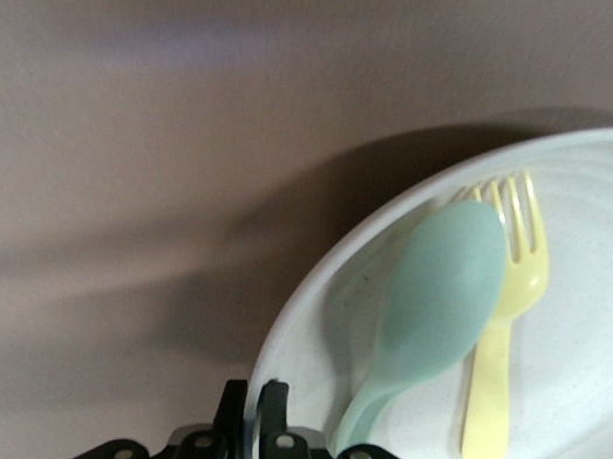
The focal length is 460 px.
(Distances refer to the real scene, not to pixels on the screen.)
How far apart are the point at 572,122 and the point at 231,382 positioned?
0.454ft

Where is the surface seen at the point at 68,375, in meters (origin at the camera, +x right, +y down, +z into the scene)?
(-0.087, 0.053, 0.158)

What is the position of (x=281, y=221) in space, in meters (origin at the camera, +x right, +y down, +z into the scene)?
(-0.008, -0.002, 0.143)

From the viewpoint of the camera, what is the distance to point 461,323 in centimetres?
15.0

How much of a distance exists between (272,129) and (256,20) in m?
0.027

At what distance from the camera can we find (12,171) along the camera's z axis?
118 millimetres

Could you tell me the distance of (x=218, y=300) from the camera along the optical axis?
0.505ft

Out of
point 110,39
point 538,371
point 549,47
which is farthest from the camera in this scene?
point 538,371

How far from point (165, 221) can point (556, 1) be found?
0.399 feet

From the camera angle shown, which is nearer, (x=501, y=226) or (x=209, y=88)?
(x=209, y=88)

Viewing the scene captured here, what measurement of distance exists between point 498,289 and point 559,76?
0.066m

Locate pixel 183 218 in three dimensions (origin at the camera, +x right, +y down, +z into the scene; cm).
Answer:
(-3.7, -0.3, 13.5)

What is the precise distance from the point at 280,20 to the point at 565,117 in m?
0.092

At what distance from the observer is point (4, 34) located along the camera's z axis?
102mm

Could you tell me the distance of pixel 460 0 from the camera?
0.119m

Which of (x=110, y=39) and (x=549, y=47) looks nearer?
(x=110, y=39)

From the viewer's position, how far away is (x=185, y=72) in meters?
0.114

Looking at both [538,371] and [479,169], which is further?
[538,371]

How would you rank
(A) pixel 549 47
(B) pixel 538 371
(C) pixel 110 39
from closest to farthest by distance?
1. (C) pixel 110 39
2. (A) pixel 549 47
3. (B) pixel 538 371

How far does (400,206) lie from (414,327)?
1.76 inches

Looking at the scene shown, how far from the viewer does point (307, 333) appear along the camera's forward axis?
15.4 centimetres

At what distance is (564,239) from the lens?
160 mm

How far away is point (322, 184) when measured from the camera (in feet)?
0.456
